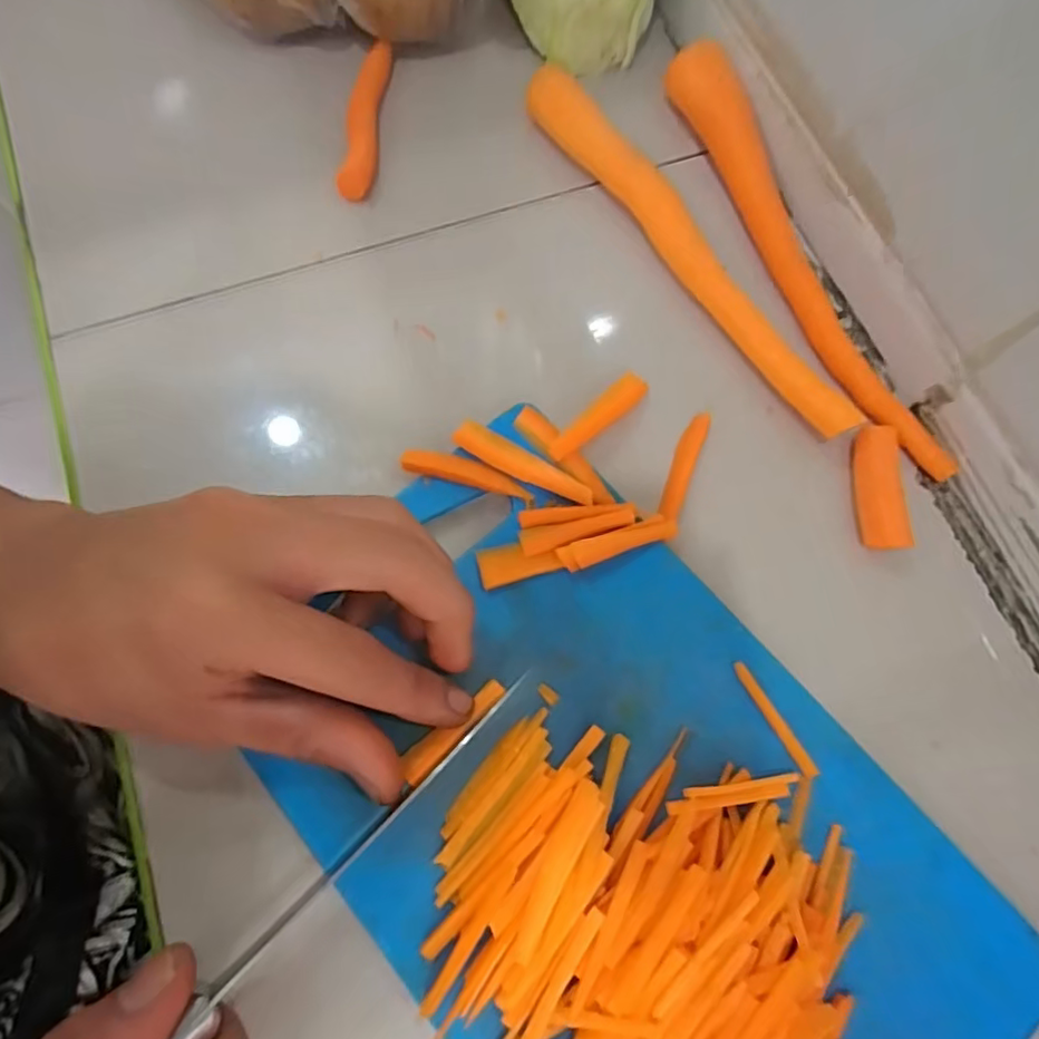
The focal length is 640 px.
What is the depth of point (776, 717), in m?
0.20
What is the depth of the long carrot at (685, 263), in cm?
25.4
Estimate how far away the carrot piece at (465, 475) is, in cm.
22.2
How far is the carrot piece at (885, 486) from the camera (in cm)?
23.2
